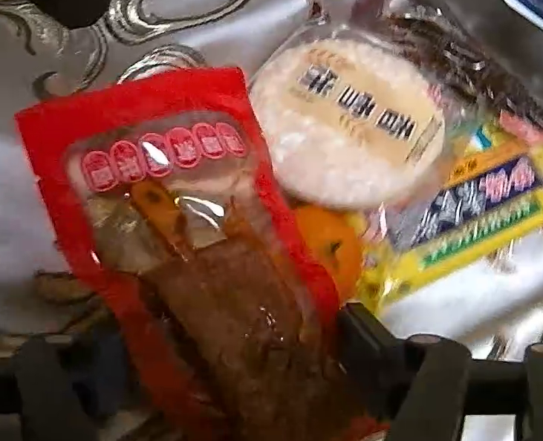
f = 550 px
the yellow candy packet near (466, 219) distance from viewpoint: 19.6 cm
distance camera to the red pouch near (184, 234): 12.7 cm
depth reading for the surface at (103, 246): 12.4 cm
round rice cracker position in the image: (348, 134)
